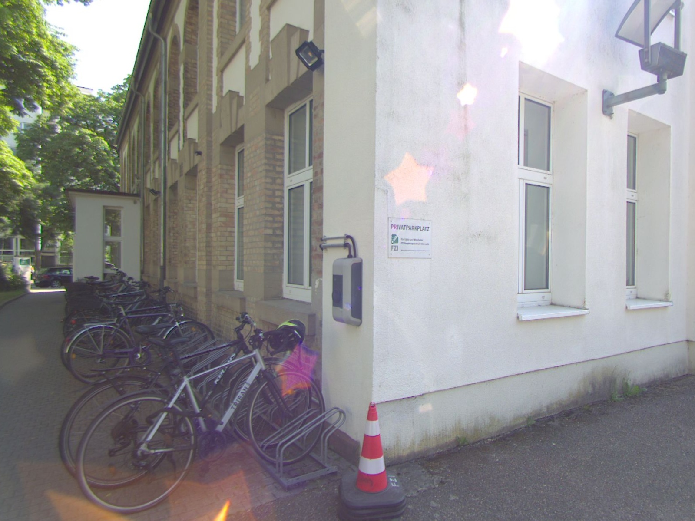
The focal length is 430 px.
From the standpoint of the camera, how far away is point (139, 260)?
1565 cm

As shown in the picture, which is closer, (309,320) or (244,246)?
(309,320)

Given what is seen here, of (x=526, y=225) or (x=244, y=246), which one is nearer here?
(x=526, y=225)

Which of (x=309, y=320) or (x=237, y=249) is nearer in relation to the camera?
(x=309, y=320)

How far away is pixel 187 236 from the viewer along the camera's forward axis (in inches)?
379

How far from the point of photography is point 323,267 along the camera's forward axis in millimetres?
3555

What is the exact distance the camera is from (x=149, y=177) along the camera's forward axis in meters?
13.0

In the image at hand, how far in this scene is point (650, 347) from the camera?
5.30 m

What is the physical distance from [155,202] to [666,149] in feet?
37.6

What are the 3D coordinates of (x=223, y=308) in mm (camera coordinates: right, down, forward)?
(-1854, 690, 6550)

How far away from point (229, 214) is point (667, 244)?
651 cm

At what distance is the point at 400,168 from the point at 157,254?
33.1ft

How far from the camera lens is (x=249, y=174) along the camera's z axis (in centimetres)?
554

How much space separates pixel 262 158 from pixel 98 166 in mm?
28992

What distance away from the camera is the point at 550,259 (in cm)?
473

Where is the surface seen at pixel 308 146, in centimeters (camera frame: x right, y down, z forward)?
(-37, -103, 408)

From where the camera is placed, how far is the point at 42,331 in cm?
921

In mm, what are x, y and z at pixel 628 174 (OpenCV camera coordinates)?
(3950, -1160, 5804)

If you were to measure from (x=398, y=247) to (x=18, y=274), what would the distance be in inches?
962

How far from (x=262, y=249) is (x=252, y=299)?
0.59 meters

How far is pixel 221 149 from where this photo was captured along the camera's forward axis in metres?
7.14

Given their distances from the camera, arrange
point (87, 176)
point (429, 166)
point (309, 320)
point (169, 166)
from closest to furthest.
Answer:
point (429, 166) < point (309, 320) < point (169, 166) < point (87, 176)

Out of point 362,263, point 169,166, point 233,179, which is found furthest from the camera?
point 169,166
